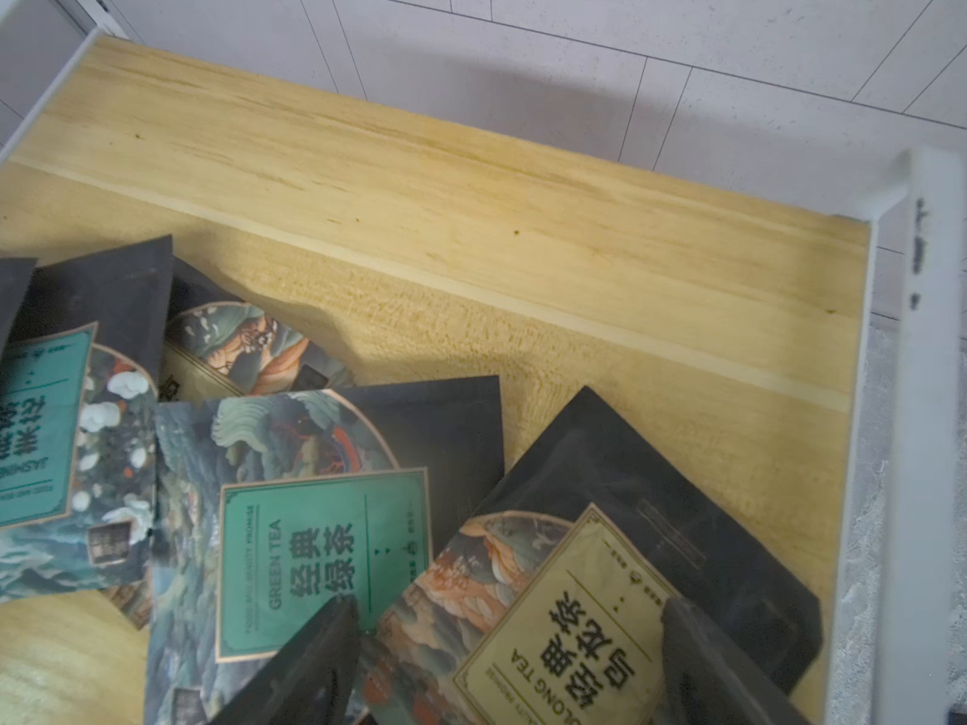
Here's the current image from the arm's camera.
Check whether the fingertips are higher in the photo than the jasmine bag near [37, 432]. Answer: No.
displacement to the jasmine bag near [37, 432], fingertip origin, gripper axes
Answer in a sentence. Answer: From the current fingertip position, the jasmine bag near [37, 432] is reached by moving 0.126 m left, 0.029 m up and 0.028 m forward.
